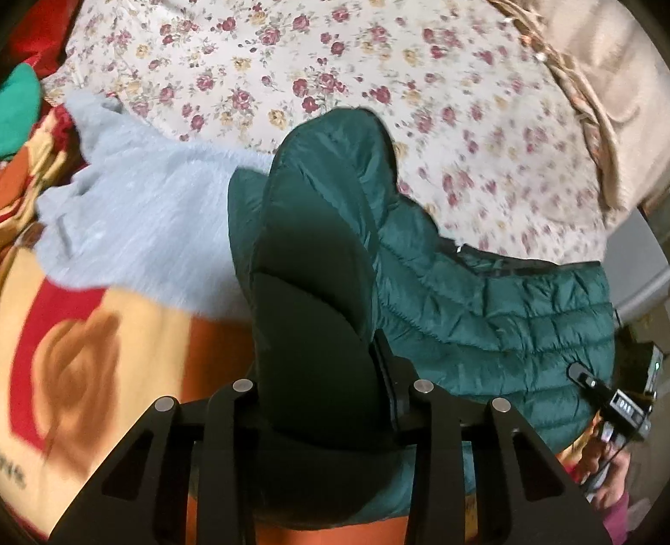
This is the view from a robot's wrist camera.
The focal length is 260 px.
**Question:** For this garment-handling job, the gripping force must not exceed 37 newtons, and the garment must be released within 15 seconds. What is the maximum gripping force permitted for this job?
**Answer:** 37 newtons

**Question:** Estimate how far from the lens the surface at column 547, row 179 is.
**Answer:** 40.6 cm

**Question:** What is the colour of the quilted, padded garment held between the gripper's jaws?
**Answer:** Dark green

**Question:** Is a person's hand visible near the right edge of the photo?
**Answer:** Yes, a hand is visible near the right edge.

**Question:** Compare the floral bedspread at column 335, row 53 with the grey sweatshirt at column 154, row 225: which one is closer to the camera?
**Answer:** the grey sweatshirt

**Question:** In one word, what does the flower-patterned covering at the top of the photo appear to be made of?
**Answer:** Fabric

**Question:** Roughly how far is the grey sweatshirt at column 154, row 225 from the surface at column 145, row 316 in the actual scene?
**Answer:** 7.7 cm

